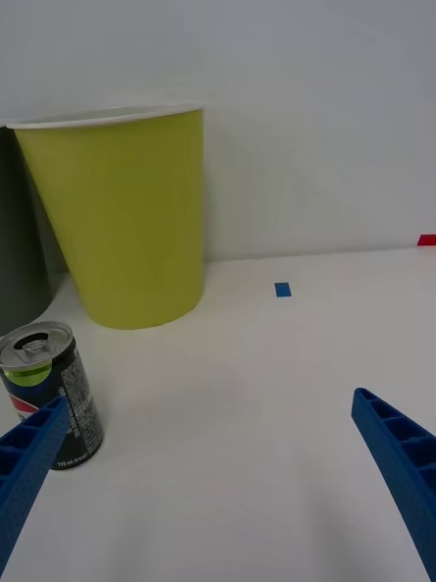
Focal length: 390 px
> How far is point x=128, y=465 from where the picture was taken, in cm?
~28.9 cm.
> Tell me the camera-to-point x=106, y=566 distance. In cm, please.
~22.7 cm.
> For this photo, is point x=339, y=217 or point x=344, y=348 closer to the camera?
Point x=344, y=348.
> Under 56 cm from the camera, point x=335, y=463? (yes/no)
Yes.
